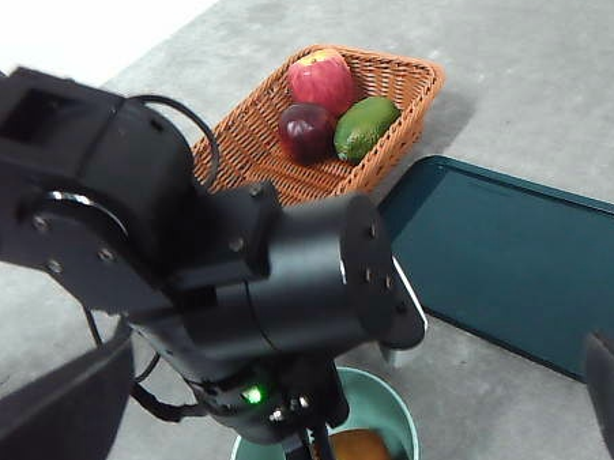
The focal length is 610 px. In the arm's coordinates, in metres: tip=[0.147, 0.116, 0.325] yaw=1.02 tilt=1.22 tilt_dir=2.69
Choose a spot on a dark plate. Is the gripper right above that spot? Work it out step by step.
Dark plate: at (538, 263)
Spot straight below the gripper: below the image
Error right in the image ≈ 0.075 m
Error up in the image ≈ 0.271 m
Image right, in the arm's axes = (cos(yaw), sin(yaw)) = (cos(1.02), sin(1.02)) = (0.523, 0.852)
Image up, in the arm's axes = (-sin(yaw), cos(yaw)) = (-0.852, 0.523)
Move = error right × image right + error up × image up = 0.075 × (0.523, 0.852) + 0.271 × (-0.852, 0.523) = (-0.192, 0.206) m
New position = tip + move = (0.147, 0.116) + (-0.192, 0.206) = (-0.045, 0.322) m
Distance to move = √((-0.192)² + 0.206²) = 0.282 m
Lined up (within 0.02 m)? 0.282 ≥ 0.02, so no
